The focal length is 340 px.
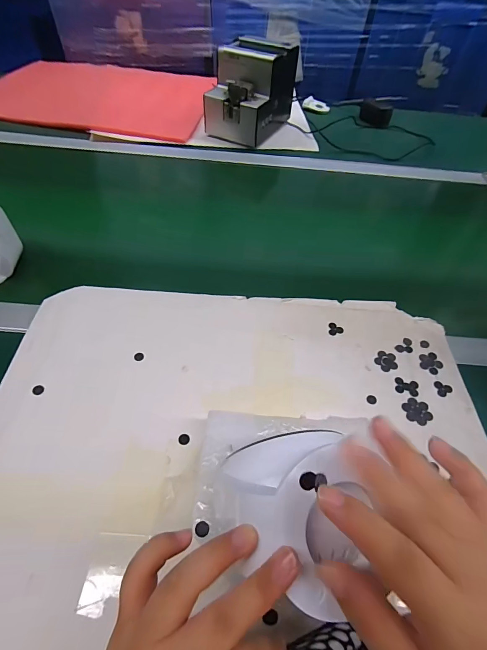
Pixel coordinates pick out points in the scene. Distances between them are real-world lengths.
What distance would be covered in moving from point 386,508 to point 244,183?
1.174 metres

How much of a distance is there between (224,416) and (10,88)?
986 mm

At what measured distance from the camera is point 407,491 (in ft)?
0.507

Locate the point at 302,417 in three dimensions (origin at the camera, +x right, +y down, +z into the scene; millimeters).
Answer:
(53, 83, 302)

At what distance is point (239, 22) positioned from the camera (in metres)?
0.886

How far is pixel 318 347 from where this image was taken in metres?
0.397

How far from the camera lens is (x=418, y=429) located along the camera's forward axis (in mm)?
341

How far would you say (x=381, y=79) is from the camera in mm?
962

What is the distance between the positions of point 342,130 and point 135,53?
621 millimetres

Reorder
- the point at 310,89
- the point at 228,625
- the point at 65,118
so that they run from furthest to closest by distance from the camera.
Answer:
the point at 310,89 → the point at 65,118 → the point at 228,625

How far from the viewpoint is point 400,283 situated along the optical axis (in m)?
1.038

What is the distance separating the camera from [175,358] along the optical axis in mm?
373

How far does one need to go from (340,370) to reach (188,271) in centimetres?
90.7

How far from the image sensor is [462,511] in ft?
0.505

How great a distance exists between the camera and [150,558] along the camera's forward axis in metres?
0.178

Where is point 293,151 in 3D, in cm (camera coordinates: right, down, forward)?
(10.9, -38.1, 73.6)

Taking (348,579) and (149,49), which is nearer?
(348,579)

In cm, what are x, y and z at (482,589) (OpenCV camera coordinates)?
(9.7, 10.7, 13.5)

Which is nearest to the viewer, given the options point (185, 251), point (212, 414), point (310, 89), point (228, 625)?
point (228, 625)

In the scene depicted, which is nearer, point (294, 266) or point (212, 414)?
point (212, 414)

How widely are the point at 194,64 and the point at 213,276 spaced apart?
0.626m

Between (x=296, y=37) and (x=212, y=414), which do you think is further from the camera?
(x=296, y=37)

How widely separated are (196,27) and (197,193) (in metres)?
0.437
